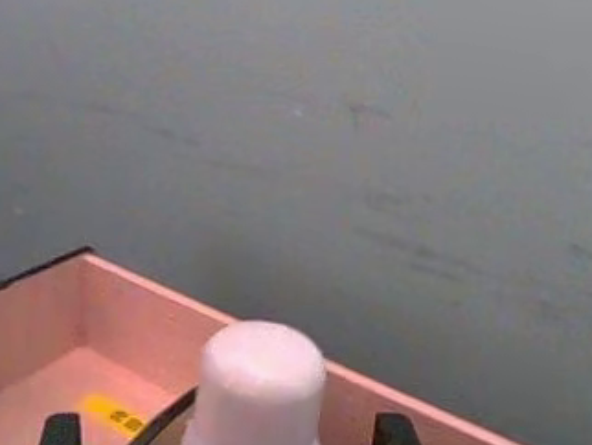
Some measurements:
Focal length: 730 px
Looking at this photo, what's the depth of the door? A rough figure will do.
no door visible
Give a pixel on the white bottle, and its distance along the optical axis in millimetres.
[247, 444], 197 mm
